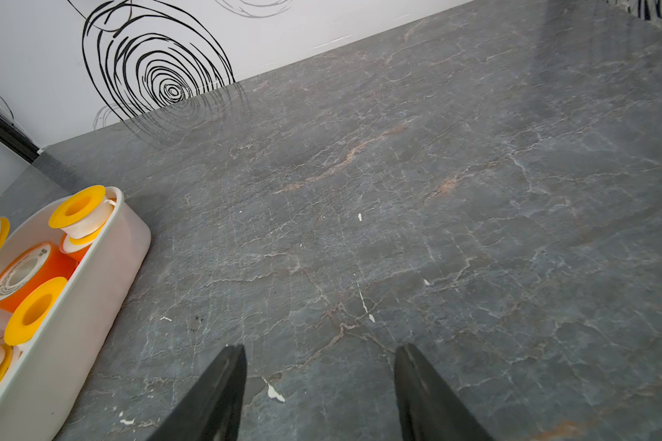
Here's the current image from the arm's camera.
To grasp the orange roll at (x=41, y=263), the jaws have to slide left.
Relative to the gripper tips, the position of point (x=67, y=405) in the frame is lower.
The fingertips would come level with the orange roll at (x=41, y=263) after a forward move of 166 mm.
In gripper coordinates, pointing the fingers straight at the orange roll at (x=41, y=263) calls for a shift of 288 mm to the left and 97 mm down.
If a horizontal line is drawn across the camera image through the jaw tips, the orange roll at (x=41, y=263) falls above it.
